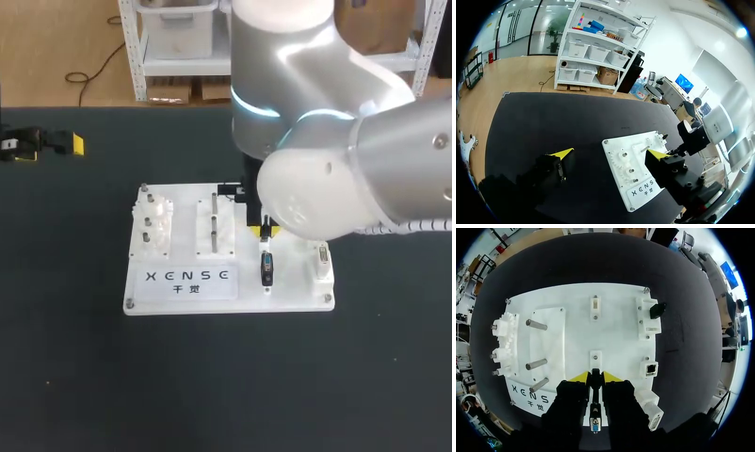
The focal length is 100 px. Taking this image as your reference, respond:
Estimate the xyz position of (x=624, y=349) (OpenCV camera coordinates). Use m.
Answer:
(0.035, 0.019, 0.137)

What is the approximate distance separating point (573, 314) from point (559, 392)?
10.7 centimetres

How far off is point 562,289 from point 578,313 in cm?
5.3

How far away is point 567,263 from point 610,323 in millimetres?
156

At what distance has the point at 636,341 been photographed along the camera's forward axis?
0.454 ft

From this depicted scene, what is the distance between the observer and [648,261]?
158mm

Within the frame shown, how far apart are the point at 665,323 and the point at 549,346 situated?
0.20 metres

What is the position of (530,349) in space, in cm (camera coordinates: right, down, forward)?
(-11.0, 2.0, 13.0)

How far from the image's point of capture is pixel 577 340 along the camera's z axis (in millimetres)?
137

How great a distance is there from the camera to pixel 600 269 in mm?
153

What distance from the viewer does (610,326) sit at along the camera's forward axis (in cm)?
13.9

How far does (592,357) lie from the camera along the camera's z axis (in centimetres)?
13.4

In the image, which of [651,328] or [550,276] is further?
[550,276]

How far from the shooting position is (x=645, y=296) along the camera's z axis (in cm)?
14.3

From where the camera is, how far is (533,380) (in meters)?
0.13

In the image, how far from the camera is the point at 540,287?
5.83 inches

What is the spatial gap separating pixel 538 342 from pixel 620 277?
177 mm

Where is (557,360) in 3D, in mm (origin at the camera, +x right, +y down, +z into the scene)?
(-61, 33, 129)

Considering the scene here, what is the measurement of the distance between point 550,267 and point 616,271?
13.9 centimetres
